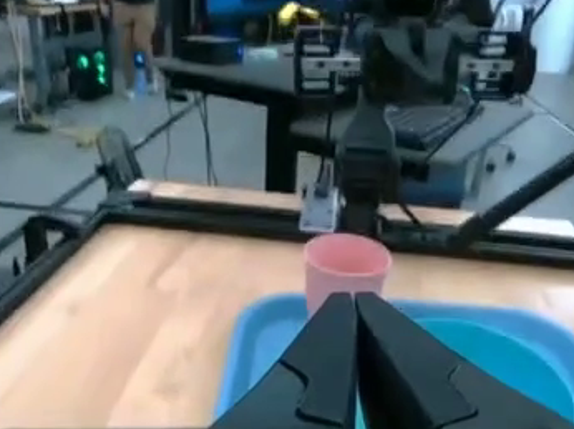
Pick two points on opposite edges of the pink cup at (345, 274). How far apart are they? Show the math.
Actual span ≈ 7.4 cm
Endpoints: (306, 274), (387, 274)
Apparent span = 387 - 306 = 81 px
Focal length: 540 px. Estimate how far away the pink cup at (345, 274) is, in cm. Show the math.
Distance = focal length × actual span / apparent span = 540 × 7.4 / 81 = 49.3 cm
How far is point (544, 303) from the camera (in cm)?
68.0
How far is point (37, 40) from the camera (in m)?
5.021
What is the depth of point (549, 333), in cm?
58.0
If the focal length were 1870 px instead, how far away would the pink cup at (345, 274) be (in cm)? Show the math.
Distance = focal length × actual span / apparent span = 1870 × 7.4 / 81 = 170.8 cm
